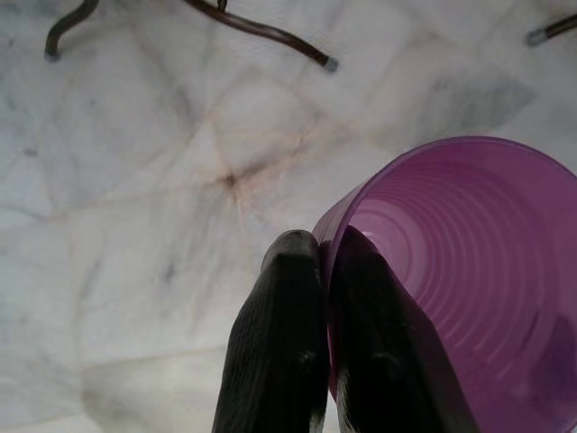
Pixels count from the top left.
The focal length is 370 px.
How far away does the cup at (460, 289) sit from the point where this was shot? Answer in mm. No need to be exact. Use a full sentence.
The depth of the cup at (460, 289) is 136 millimetres.
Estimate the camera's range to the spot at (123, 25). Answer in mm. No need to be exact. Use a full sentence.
The depth at the spot at (123, 25) is 857 millimetres.
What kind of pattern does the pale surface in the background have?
It has a marble-like pattern with grey veins and some brownish stains.
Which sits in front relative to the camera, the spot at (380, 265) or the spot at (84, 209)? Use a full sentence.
In the comparison between the spot at (380, 265) and the spot at (84, 209), the closer to the camera is the spot at (380, 265).
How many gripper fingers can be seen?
Two gripper fingers can be seen.
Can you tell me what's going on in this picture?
A dark two-fingered gripper is holding the rim of a purple cup above a pale, marble-like surface, with some thin dark legs at the top edge.
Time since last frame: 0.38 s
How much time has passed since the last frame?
0.38 s
